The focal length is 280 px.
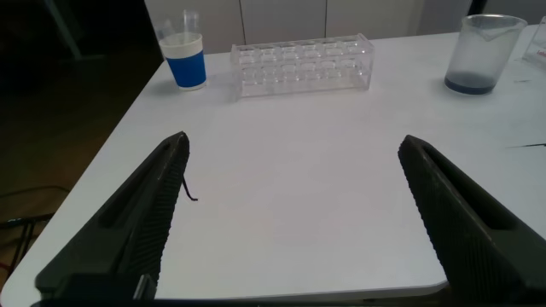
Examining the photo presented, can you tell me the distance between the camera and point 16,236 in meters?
1.229

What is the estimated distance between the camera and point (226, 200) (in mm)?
319

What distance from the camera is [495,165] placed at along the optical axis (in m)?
0.326

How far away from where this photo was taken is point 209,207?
0.314m

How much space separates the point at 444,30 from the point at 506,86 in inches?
37.74

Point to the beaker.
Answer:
(482,52)

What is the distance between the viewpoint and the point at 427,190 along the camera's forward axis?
3.73 inches

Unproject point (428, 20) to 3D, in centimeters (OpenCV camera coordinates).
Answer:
(72.8, -59.6, 123.7)

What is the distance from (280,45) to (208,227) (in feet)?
1.150

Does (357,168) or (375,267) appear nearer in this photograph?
(375,267)

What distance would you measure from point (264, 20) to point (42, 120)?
72.27 inches

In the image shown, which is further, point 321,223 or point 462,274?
point 321,223

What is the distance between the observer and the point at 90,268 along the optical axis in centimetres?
6.4

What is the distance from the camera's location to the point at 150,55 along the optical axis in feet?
8.968

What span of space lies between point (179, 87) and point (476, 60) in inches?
19.86

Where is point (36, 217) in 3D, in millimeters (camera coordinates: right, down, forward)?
(-867, 245, 1022)

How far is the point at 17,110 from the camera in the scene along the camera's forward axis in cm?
215.9

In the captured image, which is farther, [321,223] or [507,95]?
[507,95]
